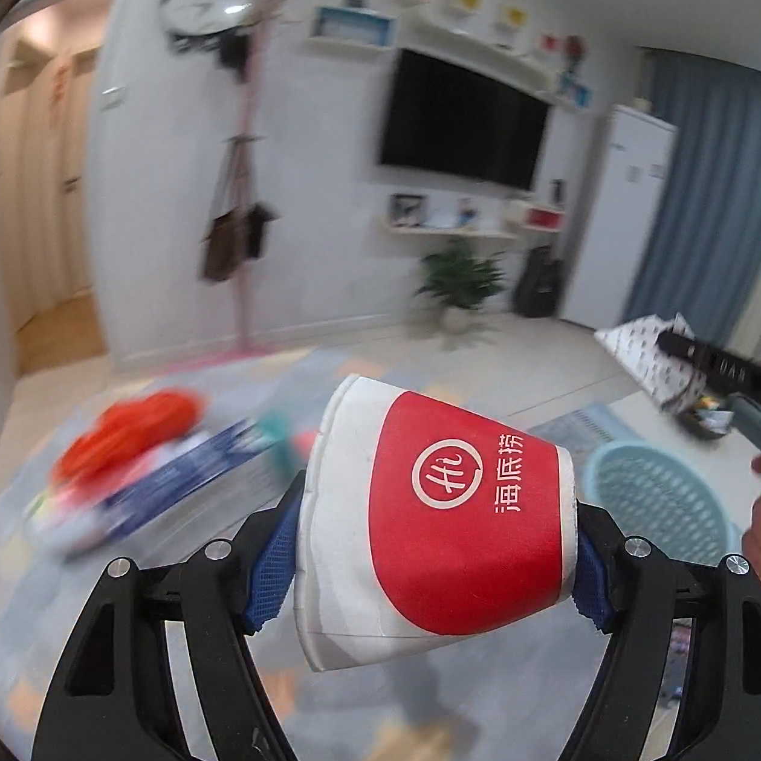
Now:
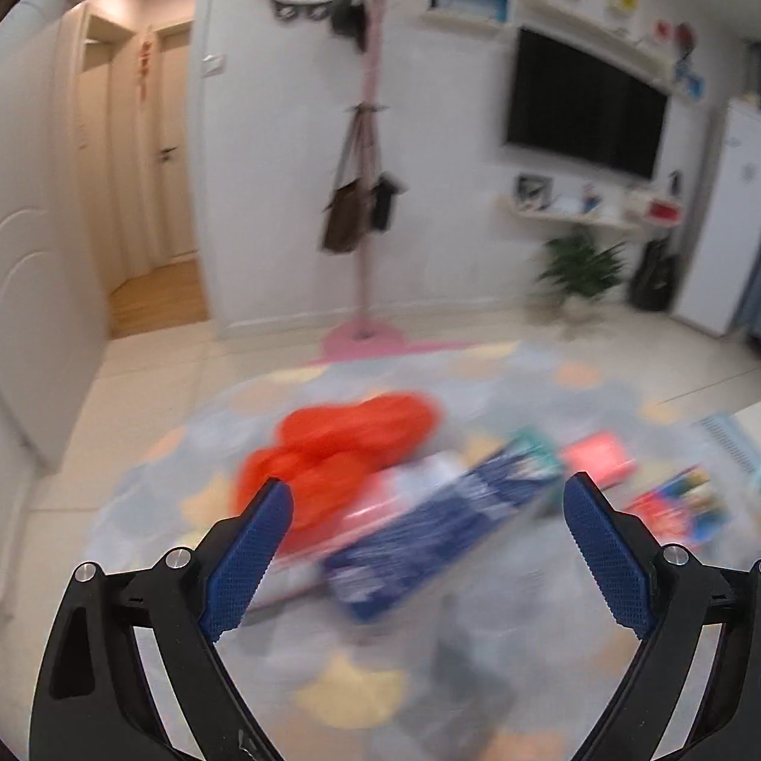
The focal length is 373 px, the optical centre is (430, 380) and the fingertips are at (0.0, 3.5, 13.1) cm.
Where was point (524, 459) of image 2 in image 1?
[249, 430]
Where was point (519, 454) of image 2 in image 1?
[246, 427]
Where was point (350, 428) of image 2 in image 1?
[128, 416]
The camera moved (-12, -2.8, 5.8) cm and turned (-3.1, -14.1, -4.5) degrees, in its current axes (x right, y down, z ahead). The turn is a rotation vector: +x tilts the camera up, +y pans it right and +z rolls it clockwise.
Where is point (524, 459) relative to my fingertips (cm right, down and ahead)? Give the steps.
Match in image 1: (249, 430)
Lens distortion: too large to triangulate
Depth: about 20.2 cm
Right of the camera: about 5.3 cm
Down from the camera: about 4.5 cm
From the fingertips = (right, down, depth) - fingertips = (5.3, 4.5, 20.2) - (0.0, 3.5, 13.1) = (5.3, 1.0, 7.1) cm
Would the fingertips close on that exact spot? no
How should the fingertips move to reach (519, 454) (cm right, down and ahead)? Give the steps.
Match in image 1: (246, 427)
Lens distortion: too large to triangulate
Depth: about 20.5 cm
Right of the camera: about 5.1 cm
Down from the camera: about 4.3 cm
From the fingertips = (right, down, depth) - fingertips = (5.1, 4.3, 20.5) - (0.0, 3.5, 13.1) = (5.1, 0.8, 7.4) cm
Would the fingertips close on that exact spot? no
